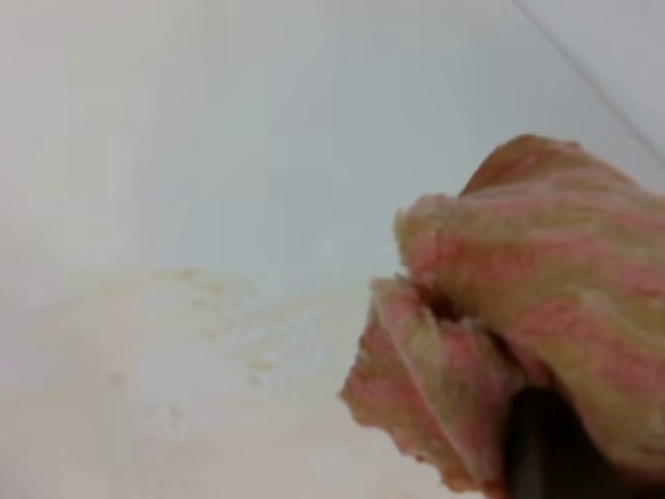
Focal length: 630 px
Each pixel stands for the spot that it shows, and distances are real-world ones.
What's the as-the-crow-flies distance from the spot at column 557, row 96 to the spot at column 302, row 413? Answer: That's roughly 23.8 cm.
Length of the straight line joining the spot at column 190, row 172 and the spot at column 47, row 206? Answer: ~7.1 cm
What's the depth of the spot at column 149, row 376 in this frame? Answer: It's roughly 30.5 cm from the lens.
checking depth order, the spot at column 302, row 413 or the spot at column 557, row 96 nearer the camera? Answer: Going with the spot at column 302, row 413.
What distance separates the spot at column 190, row 172 from the camera? Answer: Estimated at 32.5 cm.
Camera-to-spot at column 47, row 206 range? Answer: About 31.0 cm from the camera.
From the camera's point of view, is the spot at column 308, row 159 more than 16 cm away? Reply YES or NO. Answer: YES
How much distance separates the camera from the spot at column 25, row 357? Answer: Its depth is about 29.7 cm.
